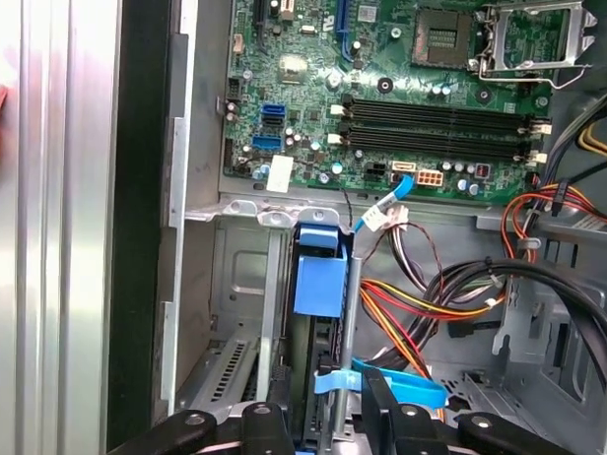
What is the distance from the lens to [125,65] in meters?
0.147

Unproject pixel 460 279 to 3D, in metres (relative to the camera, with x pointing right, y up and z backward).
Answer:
(0.111, -0.037, -0.275)

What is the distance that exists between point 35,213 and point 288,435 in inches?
13.24

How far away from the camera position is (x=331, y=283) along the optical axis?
6.73 inches

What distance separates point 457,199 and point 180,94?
0.229 metres

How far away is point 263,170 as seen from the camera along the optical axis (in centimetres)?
29.9

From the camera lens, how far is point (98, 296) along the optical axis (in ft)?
1.116

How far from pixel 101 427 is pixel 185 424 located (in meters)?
0.326

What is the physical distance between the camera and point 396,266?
0.319 metres

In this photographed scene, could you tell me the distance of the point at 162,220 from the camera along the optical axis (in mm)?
156

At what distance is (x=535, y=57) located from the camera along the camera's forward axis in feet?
0.954

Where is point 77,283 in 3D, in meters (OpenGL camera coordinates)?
(-0.200, -0.049, -0.339)

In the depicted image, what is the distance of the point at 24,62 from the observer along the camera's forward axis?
322 mm

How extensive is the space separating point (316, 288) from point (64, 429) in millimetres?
334

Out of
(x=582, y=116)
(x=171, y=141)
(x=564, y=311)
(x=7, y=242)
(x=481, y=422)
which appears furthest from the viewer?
(x=7, y=242)

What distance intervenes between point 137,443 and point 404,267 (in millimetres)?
235

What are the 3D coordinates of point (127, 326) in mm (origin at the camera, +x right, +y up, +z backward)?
(-72, -41, -158)

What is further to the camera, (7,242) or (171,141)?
(7,242)

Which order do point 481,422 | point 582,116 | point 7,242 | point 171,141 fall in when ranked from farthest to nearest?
point 7,242, point 582,116, point 171,141, point 481,422

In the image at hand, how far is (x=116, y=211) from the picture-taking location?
0.153m

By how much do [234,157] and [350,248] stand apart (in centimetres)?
16.1

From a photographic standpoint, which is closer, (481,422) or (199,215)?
(481,422)
